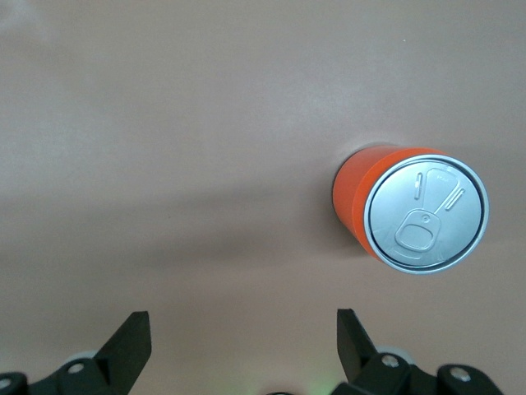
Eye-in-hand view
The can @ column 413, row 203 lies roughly 33.9 centimeters from the fingertips.
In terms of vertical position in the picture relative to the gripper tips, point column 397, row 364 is further down.
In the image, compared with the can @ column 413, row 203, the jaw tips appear lower.
